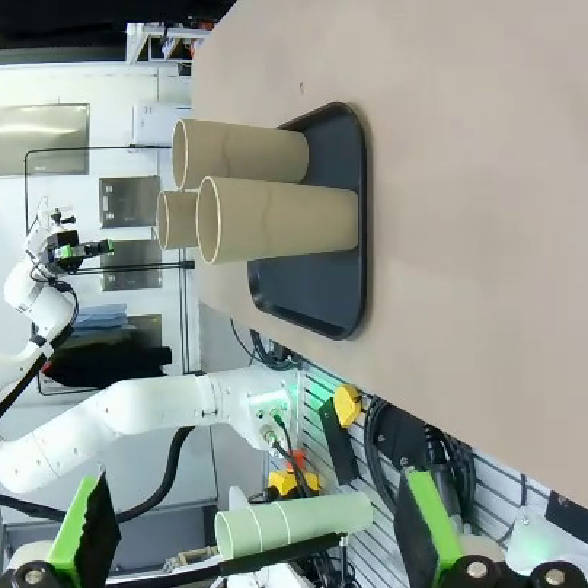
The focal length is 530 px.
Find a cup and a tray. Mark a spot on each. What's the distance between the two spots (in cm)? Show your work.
Cup: pixel (207, 147), depth ≈ 57.0 cm
Tray: pixel (318, 290), depth ≈ 64.1 cm
Offset across the image ≈ 20.4 cm
Depth offset = 64.1 - 57.0 = 7.1 cm
Distance = √(offset across the image² + depth offset²) = √(20.4² + 7.1²) = 21.6 cm
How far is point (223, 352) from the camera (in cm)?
403.2
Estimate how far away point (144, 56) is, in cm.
349.2
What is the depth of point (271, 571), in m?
1.12
